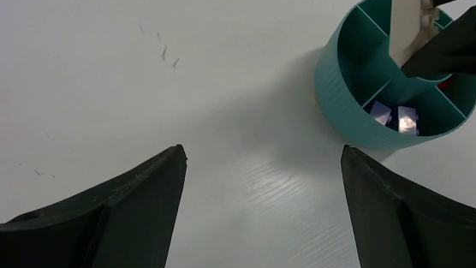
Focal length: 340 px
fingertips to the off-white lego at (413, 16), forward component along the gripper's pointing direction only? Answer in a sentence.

The forward distance from the fingertips along the approach axis to the off-white lego at (413, 16) is 10.7 centimetres.

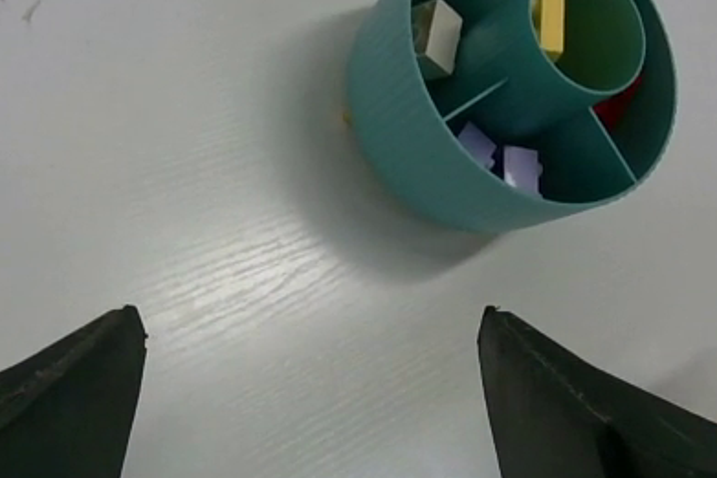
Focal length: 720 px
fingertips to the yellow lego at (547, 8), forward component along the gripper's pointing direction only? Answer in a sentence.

The forward distance from the fingertips along the approach axis to the yellow lego at (547, 8) is 18.2 centimetres.

